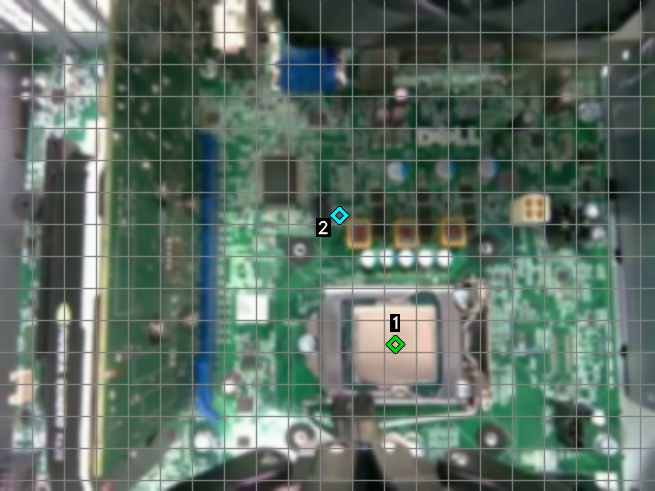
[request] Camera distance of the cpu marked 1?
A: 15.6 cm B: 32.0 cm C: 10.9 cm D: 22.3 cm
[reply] A
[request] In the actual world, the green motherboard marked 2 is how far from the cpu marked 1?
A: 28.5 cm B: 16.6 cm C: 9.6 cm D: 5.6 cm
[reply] D
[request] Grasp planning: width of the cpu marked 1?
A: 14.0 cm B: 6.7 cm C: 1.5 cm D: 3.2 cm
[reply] D
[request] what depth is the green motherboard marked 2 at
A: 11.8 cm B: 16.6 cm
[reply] B
